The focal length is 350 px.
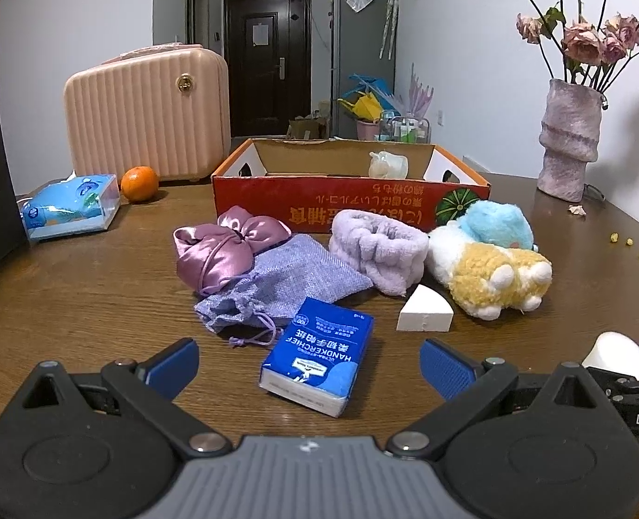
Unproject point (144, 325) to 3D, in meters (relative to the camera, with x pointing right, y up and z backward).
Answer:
(-0.148, -0.057, -0.266)

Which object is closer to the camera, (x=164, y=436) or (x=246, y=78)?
(x=164, y=436)

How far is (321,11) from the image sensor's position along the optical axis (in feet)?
12.491

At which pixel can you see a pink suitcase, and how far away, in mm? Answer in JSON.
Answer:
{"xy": [145, 112], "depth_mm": 499}

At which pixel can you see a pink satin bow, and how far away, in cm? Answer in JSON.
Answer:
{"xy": [229, 247], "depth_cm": 28.5}

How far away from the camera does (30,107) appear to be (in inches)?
86.34

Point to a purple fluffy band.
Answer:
(378, 247)

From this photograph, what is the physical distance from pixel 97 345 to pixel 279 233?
7.67 inches

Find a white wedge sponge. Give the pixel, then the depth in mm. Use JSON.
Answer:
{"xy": [424, 312], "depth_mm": 260}

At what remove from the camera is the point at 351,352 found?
21.4 centimetres

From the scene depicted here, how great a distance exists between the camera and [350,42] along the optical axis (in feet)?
8.583

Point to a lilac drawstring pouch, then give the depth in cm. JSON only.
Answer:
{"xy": [285, 279], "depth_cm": 27.5}

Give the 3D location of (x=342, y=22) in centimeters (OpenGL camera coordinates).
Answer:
(21.2, 206.1, -251.8)

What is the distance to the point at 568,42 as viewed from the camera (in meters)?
0.357

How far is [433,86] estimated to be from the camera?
6.174 ft

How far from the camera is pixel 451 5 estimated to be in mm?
1425

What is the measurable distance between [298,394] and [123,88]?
1.845 ft

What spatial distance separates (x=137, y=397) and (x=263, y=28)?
5.048 metres

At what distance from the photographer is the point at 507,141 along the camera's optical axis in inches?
45.71

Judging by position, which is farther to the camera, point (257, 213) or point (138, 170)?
point (138, 170)

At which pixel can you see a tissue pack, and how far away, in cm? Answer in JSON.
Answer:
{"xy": [71, 210], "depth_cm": 38.1}

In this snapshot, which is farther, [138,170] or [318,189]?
[138,170]

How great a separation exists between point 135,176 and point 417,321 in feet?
1.541
